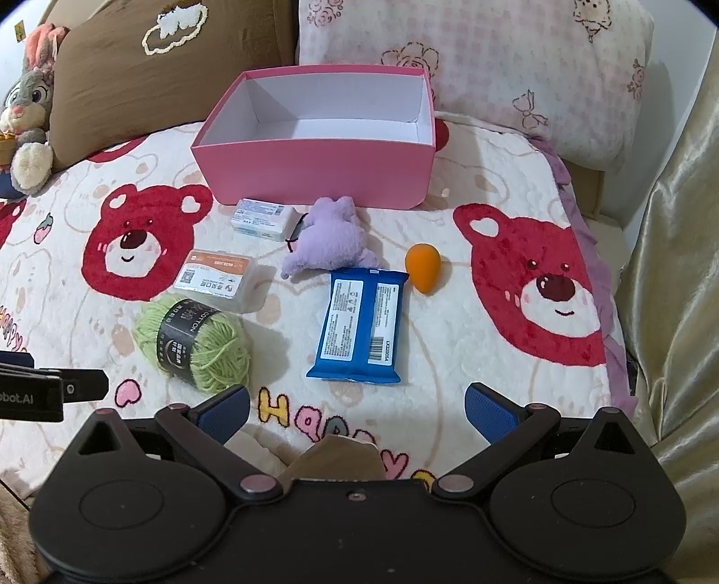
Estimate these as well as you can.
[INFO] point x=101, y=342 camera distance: 31.8 centimeters
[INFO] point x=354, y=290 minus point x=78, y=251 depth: -5.6 centimeters
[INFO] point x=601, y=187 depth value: 61.7 centimeters
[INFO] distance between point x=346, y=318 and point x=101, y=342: 30.0 centimeters
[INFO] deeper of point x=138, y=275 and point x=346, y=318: point x=138, y=275
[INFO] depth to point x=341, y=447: 21.3 centimeters
